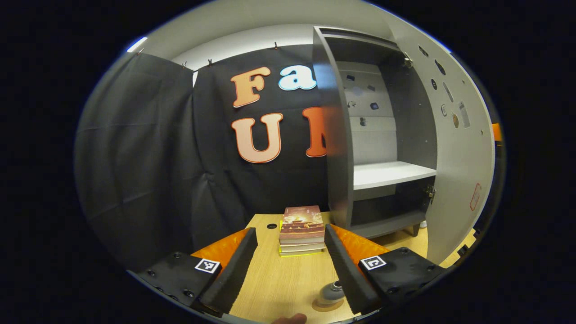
Can you tell how far pixel (383, 221) is from the camera? Use mm. Number only.
423

Which lies at a shorter distance from the camera: pixel (370, 210) or pixel (201, 137)?
pixel (370, 210)

I'd like the distance from the camera to pixel (387, 191). Use mm. Number only.
613

How far do you reckon pixel (220, 167) is from pixel (277, 77)? Use mm. Number only.
778

